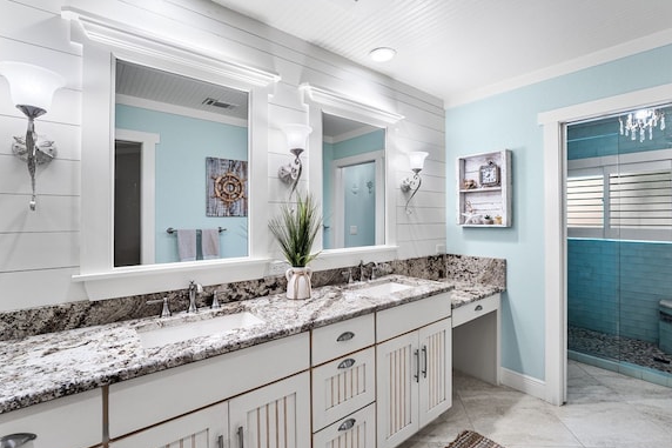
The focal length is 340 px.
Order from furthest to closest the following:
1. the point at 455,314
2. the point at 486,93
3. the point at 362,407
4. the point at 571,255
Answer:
the point at 571,255, the point at 486,93, the point at 455,314, the point at 362,407

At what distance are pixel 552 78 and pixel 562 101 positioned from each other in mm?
199

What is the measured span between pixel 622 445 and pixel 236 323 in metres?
2.35

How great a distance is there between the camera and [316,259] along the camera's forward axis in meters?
2.23

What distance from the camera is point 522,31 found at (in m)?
1.98

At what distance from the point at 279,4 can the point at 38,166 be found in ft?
4.38

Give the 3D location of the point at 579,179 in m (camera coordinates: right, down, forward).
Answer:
(2.40, -0.44, 3.23)

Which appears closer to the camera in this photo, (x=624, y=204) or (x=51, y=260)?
(x=51, y=260)

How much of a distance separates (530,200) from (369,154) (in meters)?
1.30

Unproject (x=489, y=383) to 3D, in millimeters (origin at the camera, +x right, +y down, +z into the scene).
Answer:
(1279, 1327, 2782)

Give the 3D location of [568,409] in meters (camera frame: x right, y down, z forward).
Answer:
(1.65, 1.32, 2.35)

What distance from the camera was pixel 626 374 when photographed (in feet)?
9.29

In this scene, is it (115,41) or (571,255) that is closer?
(115,41)

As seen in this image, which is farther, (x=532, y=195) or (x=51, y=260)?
(x=532, y=195)

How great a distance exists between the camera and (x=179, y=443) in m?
1.18

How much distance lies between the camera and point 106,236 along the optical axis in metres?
1.53

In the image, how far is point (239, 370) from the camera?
4.29 ft

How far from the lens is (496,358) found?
275 centimetres

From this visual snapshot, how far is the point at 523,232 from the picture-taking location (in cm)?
261

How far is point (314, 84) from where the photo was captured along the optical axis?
2.23 meters

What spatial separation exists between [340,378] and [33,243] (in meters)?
1.37

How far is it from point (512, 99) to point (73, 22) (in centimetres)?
277

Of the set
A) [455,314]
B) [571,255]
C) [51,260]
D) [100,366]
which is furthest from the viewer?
[571,255]
